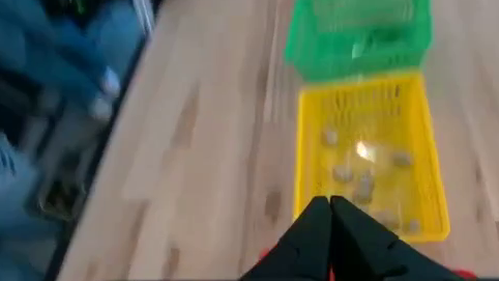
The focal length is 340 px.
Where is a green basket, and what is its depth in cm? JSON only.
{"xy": [361, 23], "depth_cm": 41.6}
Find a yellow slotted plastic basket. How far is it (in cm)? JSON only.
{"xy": [373, 110], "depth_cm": 33.9}
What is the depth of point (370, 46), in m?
0.40
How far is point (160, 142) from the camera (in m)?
0.43
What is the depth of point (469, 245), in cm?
27.0
